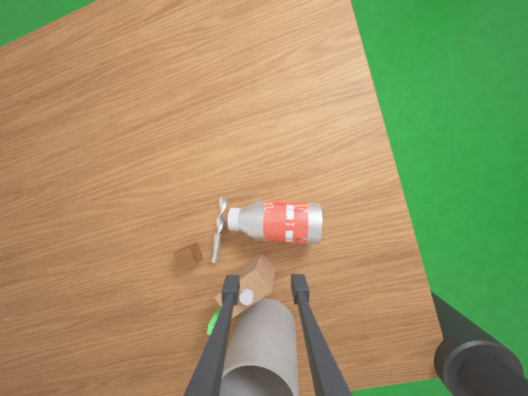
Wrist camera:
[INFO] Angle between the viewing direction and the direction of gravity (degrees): 8 degrees
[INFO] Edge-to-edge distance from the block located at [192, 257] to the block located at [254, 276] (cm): 4.6 centimeters
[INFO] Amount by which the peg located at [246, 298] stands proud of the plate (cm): 0.7 centimeters
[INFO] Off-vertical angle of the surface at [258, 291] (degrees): 90 degrees
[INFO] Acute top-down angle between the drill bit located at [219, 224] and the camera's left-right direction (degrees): 81 degrees
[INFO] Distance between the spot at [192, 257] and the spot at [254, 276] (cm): 10.1 centimeters
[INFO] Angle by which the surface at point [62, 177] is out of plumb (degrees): 90 degrees
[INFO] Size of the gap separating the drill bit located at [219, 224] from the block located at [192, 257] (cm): 1.4 centimeters
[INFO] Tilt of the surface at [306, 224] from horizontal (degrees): 5 degrees
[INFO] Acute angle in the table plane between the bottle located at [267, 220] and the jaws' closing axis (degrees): 3 degrees
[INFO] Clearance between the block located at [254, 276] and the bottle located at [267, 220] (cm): 2.4 centimeters
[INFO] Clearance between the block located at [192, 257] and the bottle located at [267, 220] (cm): 6.5 centimeters
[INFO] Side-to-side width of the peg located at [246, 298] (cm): 1.5 centimeters
